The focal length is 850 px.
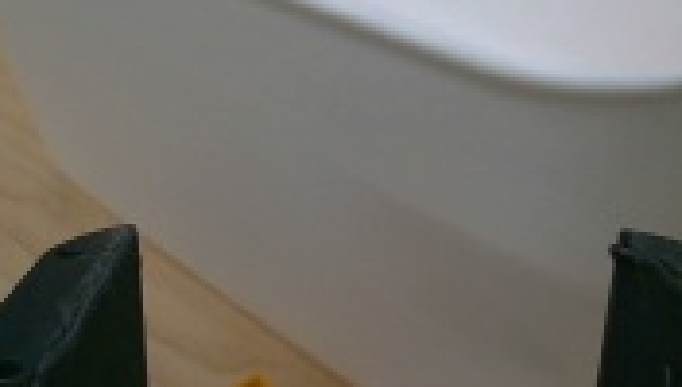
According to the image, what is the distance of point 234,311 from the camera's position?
29.0 centimetres

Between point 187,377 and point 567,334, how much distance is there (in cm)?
13.9

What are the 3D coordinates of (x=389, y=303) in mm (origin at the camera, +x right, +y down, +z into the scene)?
(12, 27, 204)

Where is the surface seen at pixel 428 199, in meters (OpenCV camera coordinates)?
(0.017, 0.001, 0.166)

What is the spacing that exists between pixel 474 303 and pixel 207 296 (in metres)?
0.137

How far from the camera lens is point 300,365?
272mm

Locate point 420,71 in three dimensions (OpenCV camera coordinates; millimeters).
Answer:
(13, -20, 143)

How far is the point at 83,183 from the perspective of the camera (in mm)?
317

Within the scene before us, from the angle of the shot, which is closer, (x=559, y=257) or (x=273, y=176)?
(x=559, y=257)

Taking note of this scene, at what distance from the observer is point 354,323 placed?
8.75 inches

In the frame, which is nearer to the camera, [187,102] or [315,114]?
[315,114]

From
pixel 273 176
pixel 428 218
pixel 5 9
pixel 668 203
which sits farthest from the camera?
pixel 5 9

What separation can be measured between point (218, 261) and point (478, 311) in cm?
10.5

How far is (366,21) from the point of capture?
0.473ft

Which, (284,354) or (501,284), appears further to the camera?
(284,354)

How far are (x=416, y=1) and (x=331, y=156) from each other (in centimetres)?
21.9

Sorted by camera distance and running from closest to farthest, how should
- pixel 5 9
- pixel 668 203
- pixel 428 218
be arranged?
pixel 668 203, pixel 428 218, pixel 5 9

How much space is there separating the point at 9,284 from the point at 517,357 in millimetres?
200

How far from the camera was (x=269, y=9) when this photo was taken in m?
0.159

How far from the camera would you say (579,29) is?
334 mm

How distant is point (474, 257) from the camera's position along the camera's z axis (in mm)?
171

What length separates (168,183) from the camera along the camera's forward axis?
253mm

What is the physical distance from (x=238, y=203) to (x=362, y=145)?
67 millimetres
